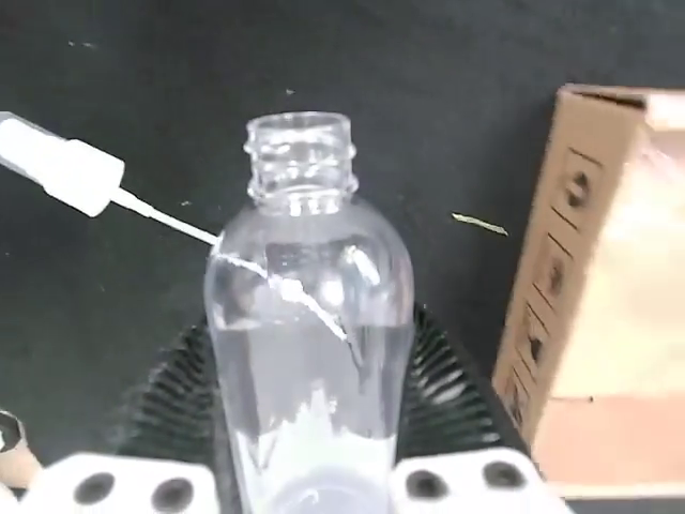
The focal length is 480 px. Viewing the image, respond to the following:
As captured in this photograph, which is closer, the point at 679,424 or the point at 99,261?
the point at 99,261

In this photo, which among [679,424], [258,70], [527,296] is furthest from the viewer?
[679,424]

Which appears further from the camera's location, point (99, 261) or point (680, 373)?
point (680, 373)

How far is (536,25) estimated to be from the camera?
170 mm

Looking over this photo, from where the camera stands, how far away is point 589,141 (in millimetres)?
152

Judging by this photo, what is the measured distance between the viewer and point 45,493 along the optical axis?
7.3 cm

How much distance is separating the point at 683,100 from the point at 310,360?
126 mm

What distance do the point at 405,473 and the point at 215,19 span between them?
0.498 feet

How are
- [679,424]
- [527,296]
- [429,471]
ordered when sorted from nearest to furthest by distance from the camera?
1. [429,471]
2. [527,296]
3. [679,424]

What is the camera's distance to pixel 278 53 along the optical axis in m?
0.170

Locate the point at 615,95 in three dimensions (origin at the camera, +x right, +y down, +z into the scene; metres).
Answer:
(0.090, -0.050, 0.157)

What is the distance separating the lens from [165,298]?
0.206 m

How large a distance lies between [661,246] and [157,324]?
8.57 inches

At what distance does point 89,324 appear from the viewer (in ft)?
0.688

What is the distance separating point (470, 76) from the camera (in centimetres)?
17.6

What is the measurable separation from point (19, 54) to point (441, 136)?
15.1 cm

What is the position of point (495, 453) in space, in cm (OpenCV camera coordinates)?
(2.6, 3.3, 8.0)

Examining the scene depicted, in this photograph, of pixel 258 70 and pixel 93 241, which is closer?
pixel 258 70

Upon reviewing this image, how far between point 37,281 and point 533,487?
0.199 meters

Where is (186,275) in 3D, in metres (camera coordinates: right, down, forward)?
(-0.062, 0.010, 0.203)

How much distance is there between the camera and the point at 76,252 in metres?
0.196

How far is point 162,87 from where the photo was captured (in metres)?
0.172

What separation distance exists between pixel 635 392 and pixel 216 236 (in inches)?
8.44
